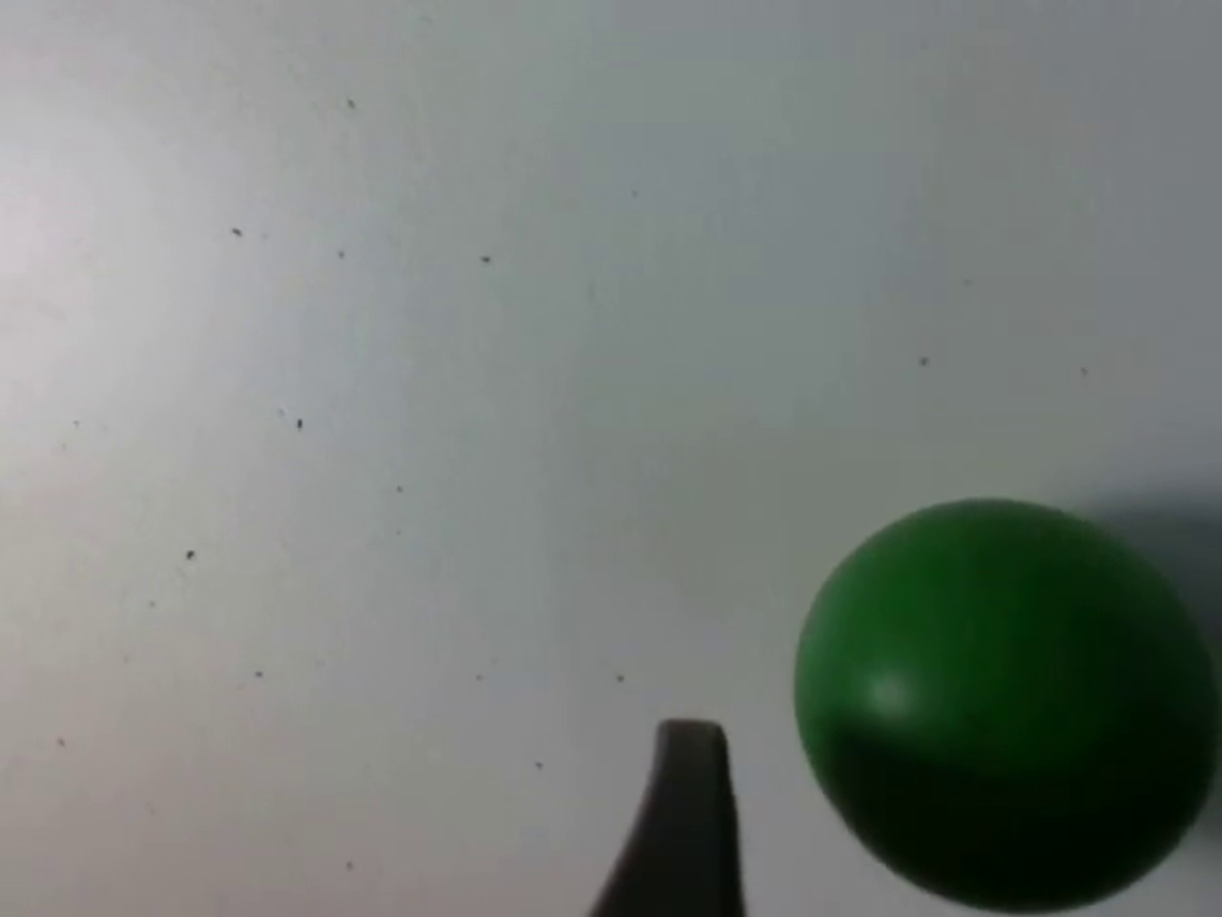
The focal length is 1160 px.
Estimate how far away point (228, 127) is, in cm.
18.2
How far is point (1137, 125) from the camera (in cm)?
13.9
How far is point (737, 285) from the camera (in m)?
0.16
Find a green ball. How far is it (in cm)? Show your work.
Pixel: (1003, 698)
Edge pixels: (849, 824), (1169, 585)
Span in the image = √((1169 − 849)² + (824 − 585)²) = 399 px
Real span ≈ 4.1 cm
Distance from the camera = focal length × real span ÷ span in the image = 1160 × 4.1 ÷ 399 = 11.9 cm
